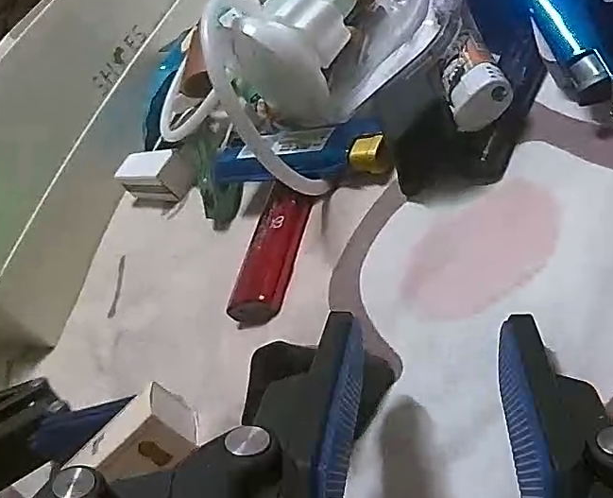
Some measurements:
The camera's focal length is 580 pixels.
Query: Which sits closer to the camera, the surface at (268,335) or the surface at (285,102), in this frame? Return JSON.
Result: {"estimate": "surface at (268,335)"}
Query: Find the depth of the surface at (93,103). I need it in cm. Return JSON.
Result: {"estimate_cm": 35.0}
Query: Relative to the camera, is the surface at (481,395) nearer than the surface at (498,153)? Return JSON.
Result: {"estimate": true}
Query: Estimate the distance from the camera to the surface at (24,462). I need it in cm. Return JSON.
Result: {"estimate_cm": 18.0}
